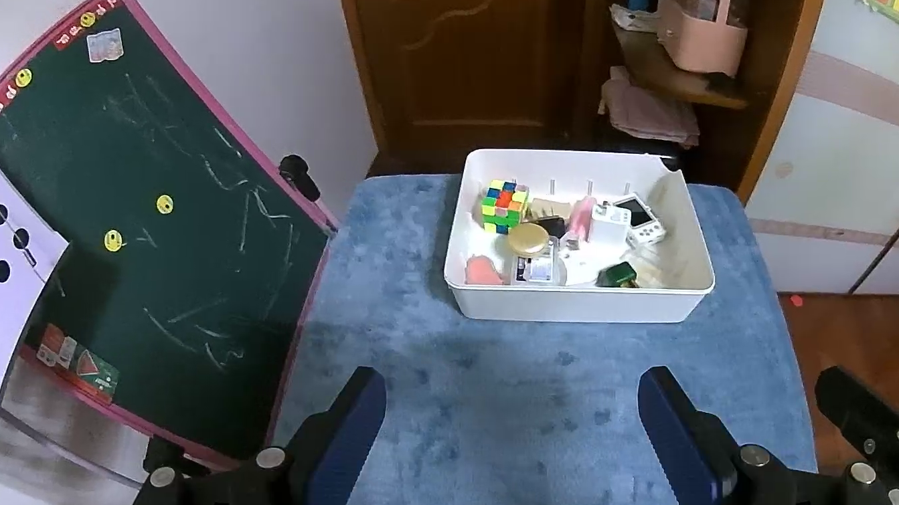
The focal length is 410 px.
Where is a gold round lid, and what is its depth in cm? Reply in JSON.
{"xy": [527, 239], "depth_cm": 50.1}
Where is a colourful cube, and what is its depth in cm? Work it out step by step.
Position in the image: (505, 203)
Edge pixels: (492, 233), (513, 181)
Span in pixels = sqrt((513 - 492)**2 + (233 - 181)**2) = 56 px
Actual span ~ 7.6 cm
Distance = focal length * actual span / span in pixels = 410 * 7.6 / 56 = 55.6 cm
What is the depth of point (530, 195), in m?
0.608
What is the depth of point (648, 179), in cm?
57.4
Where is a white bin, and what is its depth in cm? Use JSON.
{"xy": [564, 175], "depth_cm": 58.0}
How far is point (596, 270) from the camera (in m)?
0.517
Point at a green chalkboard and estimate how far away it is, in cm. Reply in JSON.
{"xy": [192, 312], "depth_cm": 44.8}
